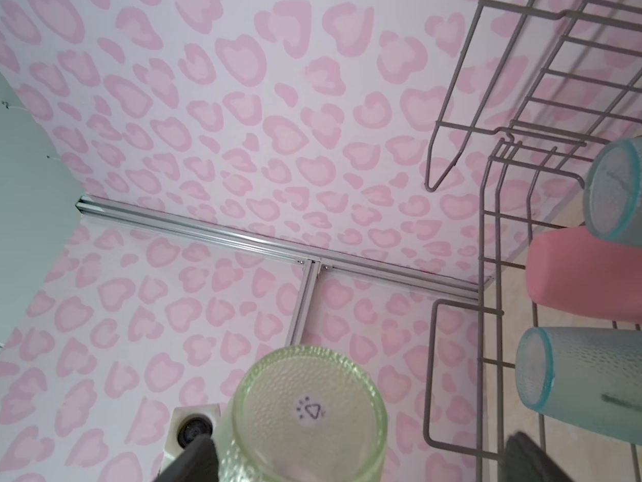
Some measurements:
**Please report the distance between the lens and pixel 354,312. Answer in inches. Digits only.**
30.5

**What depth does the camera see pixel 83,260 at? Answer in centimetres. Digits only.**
82.2

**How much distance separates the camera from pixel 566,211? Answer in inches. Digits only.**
18.9

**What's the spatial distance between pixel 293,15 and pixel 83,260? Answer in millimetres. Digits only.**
691

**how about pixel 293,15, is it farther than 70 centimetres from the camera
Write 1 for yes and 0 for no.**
0

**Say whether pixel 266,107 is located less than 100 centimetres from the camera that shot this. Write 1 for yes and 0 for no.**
1

